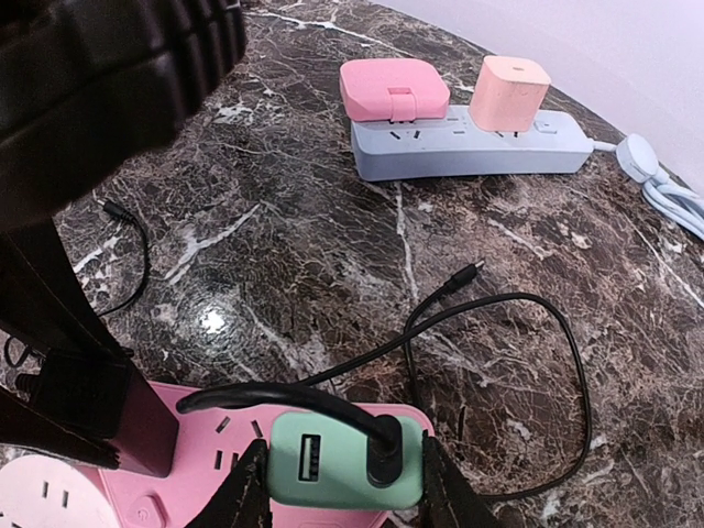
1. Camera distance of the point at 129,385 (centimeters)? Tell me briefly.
Around 9 centimetres.
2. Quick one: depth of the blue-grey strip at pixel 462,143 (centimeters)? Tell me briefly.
About 21 centimetres from the camera.
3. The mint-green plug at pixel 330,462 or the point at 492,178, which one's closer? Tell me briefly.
The mint-green plug at pixel 330,462, it seems.
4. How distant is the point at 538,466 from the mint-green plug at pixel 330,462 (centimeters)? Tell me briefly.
Around 13 centimetres, point to point.
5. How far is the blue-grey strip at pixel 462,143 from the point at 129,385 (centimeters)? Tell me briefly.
21 centimetres
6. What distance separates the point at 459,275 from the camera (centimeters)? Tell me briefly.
19 centimetres.
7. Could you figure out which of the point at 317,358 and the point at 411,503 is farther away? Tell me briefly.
The point at 317,358 is farther.
